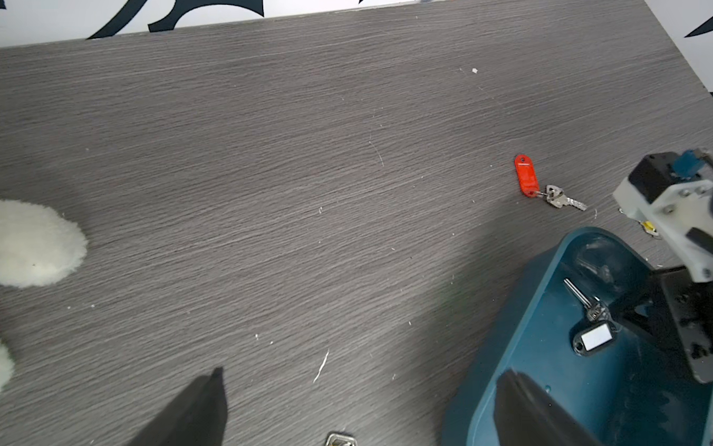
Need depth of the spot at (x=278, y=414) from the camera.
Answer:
0.278 m
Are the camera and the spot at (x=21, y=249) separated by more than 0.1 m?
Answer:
Yes
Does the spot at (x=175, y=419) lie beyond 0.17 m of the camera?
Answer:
No
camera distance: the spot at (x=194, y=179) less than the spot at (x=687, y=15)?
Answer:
Yes
